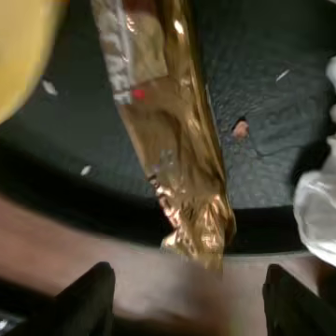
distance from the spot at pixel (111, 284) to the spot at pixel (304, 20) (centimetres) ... 12
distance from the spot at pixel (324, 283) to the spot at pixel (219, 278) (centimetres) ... 7
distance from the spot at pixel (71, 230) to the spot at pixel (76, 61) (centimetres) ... 11
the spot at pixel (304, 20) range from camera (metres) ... 0.12
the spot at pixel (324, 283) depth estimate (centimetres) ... 20
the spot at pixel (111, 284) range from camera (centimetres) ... 10
